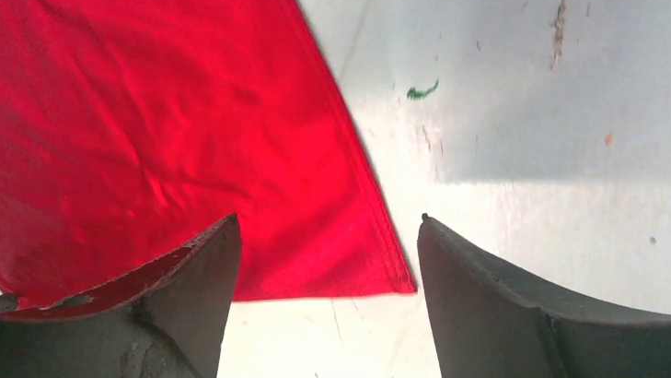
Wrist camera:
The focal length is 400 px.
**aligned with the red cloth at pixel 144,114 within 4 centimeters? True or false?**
False

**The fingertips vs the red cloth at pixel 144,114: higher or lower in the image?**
Lower

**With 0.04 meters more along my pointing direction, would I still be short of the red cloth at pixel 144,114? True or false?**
True

